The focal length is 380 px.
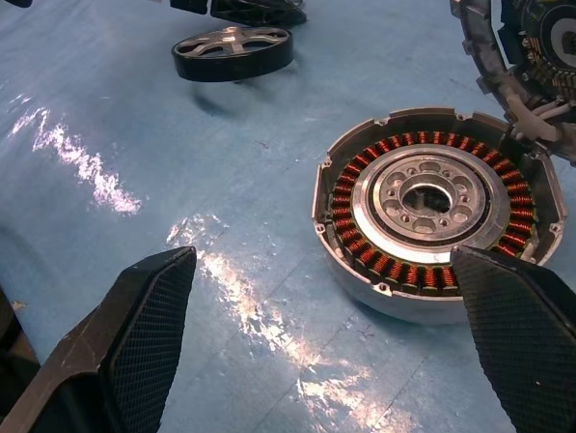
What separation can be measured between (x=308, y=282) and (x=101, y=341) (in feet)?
0.434

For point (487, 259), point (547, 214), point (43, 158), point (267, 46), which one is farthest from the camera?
point (43, 158)

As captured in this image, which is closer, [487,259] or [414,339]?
[487,259]

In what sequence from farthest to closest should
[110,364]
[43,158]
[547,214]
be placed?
[43,158]
[547,214]
[110,364]

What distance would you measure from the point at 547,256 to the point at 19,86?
432mm

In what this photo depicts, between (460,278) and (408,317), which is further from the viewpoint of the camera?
(408,317)

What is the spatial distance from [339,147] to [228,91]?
0.132m

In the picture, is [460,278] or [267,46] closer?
[460,278]

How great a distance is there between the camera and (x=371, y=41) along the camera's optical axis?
0.274 metres

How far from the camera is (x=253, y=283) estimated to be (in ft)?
0.630

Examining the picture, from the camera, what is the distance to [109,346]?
0.198 feet

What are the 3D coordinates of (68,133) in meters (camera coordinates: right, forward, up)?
(-0.174, 0.294, 0.065)

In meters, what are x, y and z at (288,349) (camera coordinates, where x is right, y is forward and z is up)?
(0.000, 0.171, -0.060)

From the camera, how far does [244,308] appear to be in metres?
0.186

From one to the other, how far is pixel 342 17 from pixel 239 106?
0.373 feet

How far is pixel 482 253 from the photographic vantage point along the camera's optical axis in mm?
91

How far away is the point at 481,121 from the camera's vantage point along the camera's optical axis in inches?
6.73

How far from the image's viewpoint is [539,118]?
0.143 m

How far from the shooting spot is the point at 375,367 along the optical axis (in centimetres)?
16.0

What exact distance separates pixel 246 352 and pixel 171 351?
96mm

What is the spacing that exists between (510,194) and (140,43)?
329 millimetres

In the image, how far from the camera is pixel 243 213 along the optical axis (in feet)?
0.721

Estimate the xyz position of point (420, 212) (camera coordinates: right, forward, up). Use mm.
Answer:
(58, 168, 2)
